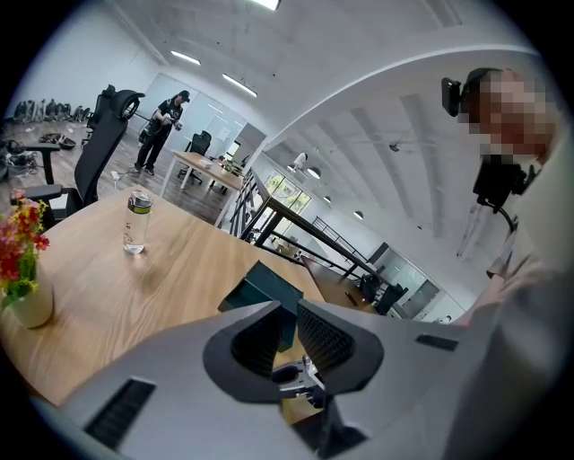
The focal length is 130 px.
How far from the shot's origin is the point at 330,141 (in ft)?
13.47

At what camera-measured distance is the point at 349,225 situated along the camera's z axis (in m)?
6.37

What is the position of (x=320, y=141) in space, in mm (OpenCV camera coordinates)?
(1180, -3372, 4475)

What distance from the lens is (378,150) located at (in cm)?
298.1

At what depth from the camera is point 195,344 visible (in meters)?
0.04

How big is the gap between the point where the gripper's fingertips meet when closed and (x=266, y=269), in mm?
465

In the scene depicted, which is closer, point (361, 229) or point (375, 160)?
point (375, 160)

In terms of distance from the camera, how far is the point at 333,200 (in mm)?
6820

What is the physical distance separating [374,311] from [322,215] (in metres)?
5.99

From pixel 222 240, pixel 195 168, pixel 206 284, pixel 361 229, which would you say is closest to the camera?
pixel 206 284

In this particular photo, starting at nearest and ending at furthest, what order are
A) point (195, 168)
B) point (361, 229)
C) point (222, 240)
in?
1. point (222, 240)
2. point (195, 168)
3. point (361, 229)

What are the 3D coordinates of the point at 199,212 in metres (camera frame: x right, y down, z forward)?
(-1.531, -0.324, 2.064)

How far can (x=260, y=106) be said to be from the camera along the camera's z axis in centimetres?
362.9

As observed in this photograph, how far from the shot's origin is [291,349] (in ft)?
1.19

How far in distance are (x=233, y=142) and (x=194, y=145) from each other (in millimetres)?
2297

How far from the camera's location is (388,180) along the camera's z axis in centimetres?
366.2

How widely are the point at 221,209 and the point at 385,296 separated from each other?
12.042ft

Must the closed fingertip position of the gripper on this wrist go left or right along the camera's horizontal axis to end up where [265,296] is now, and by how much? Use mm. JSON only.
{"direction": "left", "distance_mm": 87}

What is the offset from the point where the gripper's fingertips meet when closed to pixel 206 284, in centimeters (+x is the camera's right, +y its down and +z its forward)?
(-27.4, 11.8, 27.3)

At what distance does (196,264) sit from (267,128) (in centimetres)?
536.7

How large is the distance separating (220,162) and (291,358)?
381.2cm

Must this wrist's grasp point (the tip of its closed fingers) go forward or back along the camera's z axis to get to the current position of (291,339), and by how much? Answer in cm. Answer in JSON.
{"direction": "forward", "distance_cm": 24.0}

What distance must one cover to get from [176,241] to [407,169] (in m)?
4.45

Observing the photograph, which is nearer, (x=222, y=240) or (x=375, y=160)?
(x=222, y=240)

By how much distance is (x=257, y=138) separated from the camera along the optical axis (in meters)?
4.54

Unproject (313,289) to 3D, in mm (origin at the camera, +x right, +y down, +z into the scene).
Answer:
(157, 378, 830)
